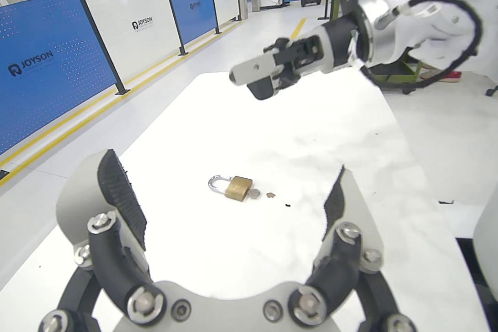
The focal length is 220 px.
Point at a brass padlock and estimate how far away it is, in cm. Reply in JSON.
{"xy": [239, 186], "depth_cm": 36.1}
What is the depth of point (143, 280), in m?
0.068
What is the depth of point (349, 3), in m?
0.221
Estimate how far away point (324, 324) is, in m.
0.053
